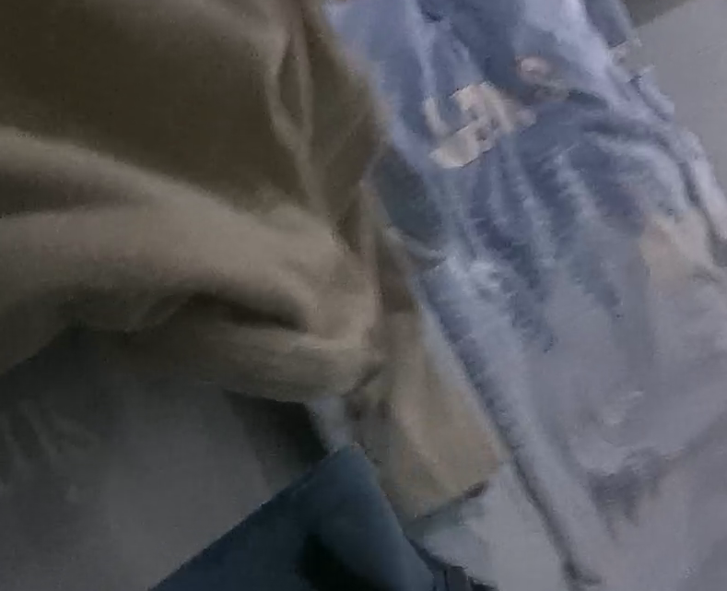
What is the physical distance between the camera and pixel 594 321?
62.9cm

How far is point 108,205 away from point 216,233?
0.020 metres

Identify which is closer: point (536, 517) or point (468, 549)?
point (468, 549)

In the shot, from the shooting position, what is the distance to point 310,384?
0.140m

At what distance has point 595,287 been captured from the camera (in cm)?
64.4

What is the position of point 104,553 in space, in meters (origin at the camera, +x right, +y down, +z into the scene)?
(-0.066, 0.062, 0.155)

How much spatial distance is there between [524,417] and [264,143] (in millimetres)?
378

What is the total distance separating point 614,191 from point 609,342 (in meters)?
0.168

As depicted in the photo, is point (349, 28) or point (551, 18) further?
point (551, 18)

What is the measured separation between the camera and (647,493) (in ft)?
2.002

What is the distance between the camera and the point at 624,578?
21.53 inches

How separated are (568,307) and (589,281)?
1.85 inches

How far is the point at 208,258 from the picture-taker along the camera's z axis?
0.106 meters

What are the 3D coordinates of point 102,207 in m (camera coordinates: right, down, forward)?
(-0.038, -0.014, 0.095)

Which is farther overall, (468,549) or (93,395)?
(468,549)

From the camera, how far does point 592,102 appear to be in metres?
0.706

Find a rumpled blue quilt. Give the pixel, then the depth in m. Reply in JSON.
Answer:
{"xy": [519, 136], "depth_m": 0.674}

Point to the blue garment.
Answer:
(353, 533)

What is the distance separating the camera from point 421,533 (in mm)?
238
